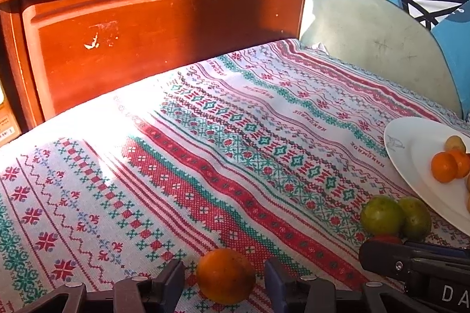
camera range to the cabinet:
278 millimeters
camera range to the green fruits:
184 millimeters
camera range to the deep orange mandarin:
143 millimeters
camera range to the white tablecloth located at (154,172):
224 millimeters
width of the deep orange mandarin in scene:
31 millimeters
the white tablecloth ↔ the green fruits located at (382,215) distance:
167 millimeters
